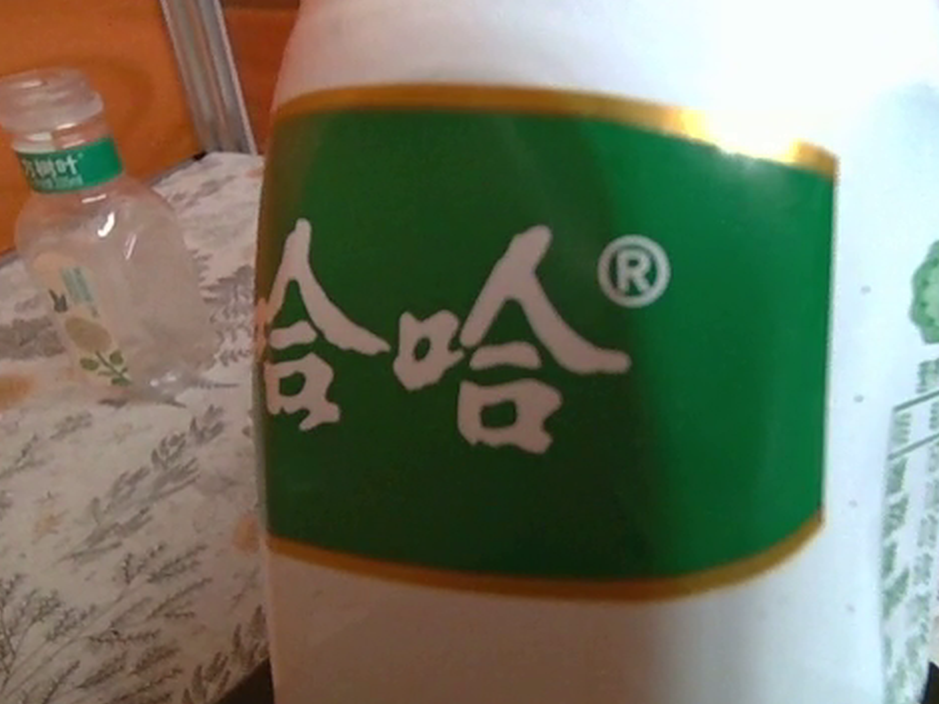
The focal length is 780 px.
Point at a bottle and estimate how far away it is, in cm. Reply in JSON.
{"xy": [100, 237], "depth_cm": 36.0}
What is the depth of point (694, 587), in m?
0.056
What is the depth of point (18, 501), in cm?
34.9
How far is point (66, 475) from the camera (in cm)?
36.2
